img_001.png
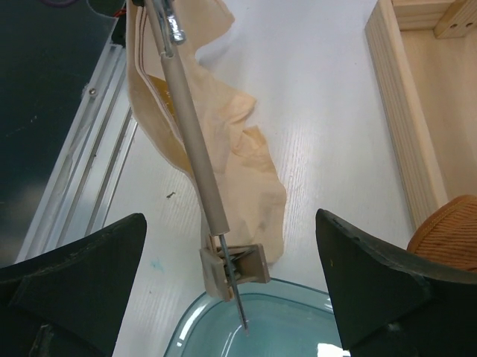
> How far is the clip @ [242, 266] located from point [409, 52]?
42.7cm.
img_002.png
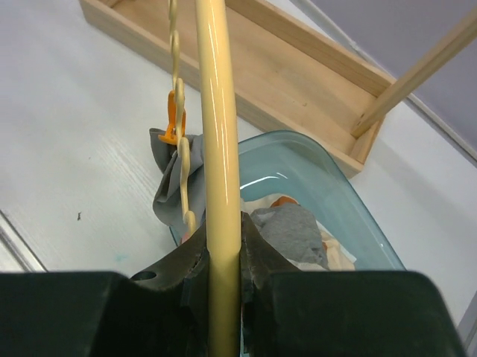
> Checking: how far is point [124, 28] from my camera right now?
50.3cm.
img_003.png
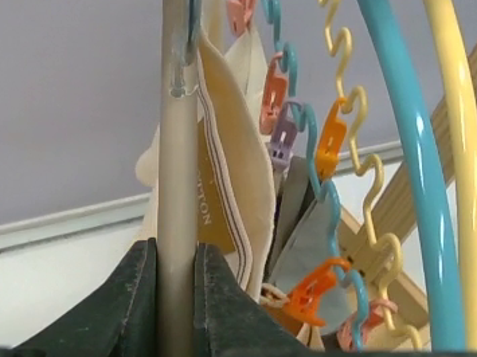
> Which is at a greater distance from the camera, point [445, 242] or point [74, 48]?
Point [74, 48].
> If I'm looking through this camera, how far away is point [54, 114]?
57.5cm.
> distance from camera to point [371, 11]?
21.4cm.
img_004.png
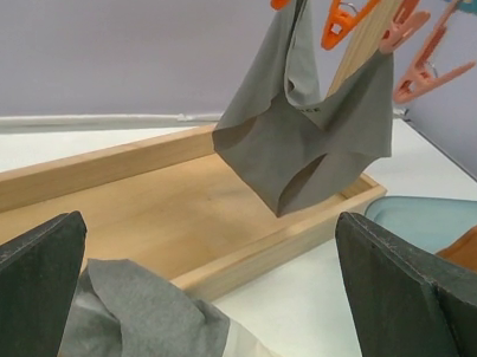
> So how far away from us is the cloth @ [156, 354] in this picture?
37.8cm.
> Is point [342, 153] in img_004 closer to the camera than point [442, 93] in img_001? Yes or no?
No.
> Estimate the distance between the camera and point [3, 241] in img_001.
35.3cm.
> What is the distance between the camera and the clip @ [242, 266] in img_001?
16.4cm.
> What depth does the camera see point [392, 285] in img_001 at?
7.3cm.
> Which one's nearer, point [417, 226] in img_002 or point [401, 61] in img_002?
Point [417, 226] in img_002.
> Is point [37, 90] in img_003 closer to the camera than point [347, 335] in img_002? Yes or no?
No.
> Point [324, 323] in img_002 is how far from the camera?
3.0cm.
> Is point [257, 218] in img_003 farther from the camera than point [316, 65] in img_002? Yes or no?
No.
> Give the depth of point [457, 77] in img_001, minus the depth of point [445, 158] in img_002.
-18.7cm.
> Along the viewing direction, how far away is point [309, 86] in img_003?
69.3cm.
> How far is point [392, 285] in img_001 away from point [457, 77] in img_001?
46.2cm.
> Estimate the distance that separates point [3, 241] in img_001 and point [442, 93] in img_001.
59.9cm.
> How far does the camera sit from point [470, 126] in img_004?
94.7cm.
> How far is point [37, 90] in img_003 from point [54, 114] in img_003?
4.2cm.
